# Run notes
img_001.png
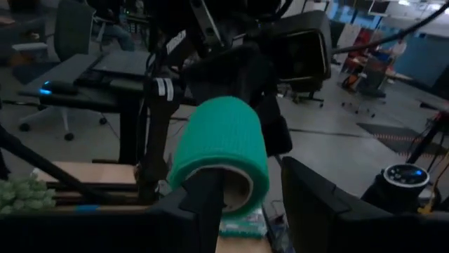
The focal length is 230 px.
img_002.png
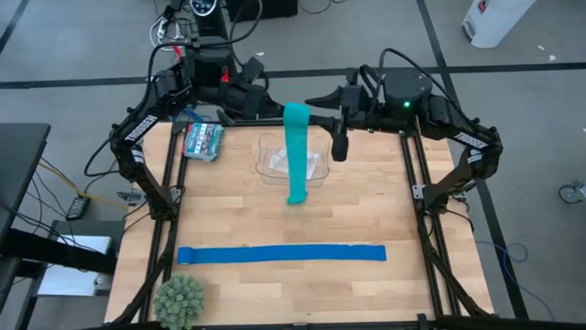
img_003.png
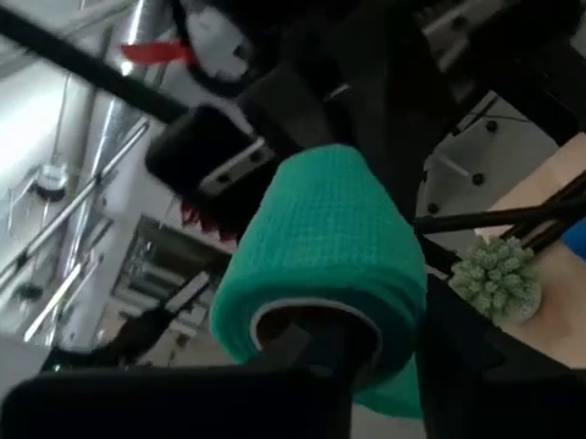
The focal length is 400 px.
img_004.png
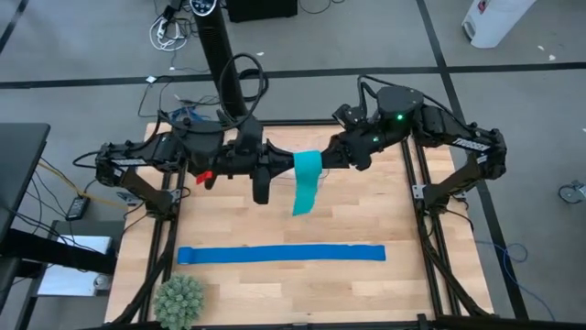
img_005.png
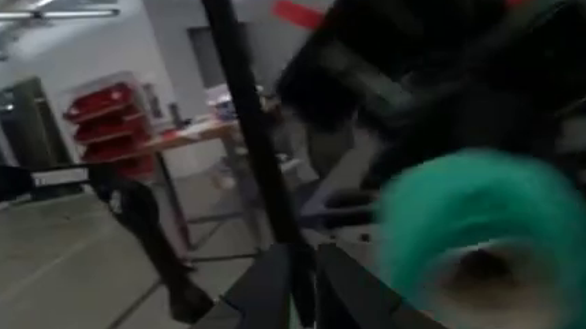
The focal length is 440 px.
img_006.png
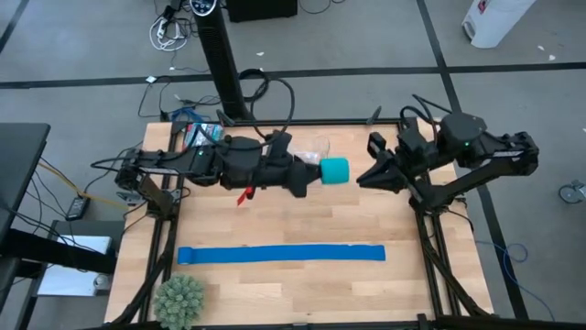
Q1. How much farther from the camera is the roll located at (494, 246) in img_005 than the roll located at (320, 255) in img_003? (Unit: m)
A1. 0.027m

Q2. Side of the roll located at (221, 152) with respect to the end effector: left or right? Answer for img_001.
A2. Left

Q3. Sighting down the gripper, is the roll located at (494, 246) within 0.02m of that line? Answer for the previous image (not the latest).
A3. No

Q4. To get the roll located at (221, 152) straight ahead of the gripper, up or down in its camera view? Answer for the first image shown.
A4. Up

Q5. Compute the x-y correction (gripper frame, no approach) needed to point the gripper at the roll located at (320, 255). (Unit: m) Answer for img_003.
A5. Left: 0.017m, up: 0.019m

